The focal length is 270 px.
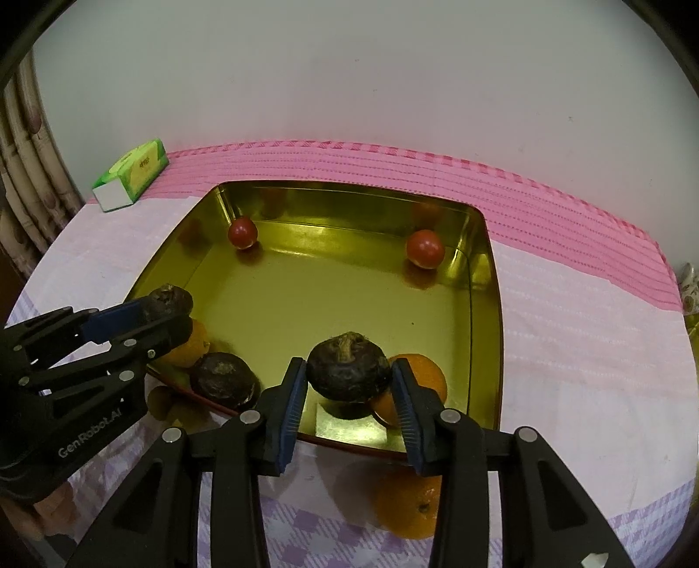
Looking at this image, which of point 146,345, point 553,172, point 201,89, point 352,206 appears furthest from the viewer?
point 201,89

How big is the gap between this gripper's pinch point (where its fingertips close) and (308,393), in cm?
4.4

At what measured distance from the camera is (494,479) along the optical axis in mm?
119

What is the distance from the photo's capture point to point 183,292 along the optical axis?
0.485ft

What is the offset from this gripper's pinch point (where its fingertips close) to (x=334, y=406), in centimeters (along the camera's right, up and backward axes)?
(-0.9, -2.9, -2.4)

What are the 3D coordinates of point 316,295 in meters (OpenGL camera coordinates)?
(-0.023, 0.002, -0.201)

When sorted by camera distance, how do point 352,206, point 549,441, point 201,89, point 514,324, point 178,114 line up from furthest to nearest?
point 178,114 → point 201,89 → point 352,206 → point 514,324 → point 549,441

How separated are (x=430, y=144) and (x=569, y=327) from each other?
0.947 feet

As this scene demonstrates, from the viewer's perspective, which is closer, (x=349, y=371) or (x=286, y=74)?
(x=349, y=371)

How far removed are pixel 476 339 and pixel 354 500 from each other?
0.124 meters

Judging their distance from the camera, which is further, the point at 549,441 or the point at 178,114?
the point at 178,114

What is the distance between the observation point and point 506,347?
16.7 centimetres

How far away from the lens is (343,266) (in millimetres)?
215

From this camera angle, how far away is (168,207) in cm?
29.3

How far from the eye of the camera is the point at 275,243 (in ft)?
0.770

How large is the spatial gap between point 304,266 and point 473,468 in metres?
0.190

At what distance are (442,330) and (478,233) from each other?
3.00 inches

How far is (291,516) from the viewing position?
113 mm

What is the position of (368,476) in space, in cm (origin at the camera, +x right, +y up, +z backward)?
(1.2, -10.0, -12.7)

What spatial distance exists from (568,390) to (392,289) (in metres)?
0.162

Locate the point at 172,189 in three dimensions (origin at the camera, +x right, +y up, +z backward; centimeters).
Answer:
(-26.8, 16.7, -32.5)

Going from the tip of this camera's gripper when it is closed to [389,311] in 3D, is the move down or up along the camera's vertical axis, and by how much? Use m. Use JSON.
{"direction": "up", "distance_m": 0.027}

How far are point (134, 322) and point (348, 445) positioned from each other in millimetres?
149

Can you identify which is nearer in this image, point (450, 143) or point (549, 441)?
point (549, 441)

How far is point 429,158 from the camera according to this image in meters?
0.318

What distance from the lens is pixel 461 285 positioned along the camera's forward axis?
7.84 inches

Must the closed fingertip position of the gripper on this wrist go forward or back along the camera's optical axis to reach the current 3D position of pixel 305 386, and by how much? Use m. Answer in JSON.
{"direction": "back", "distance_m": 0.020}
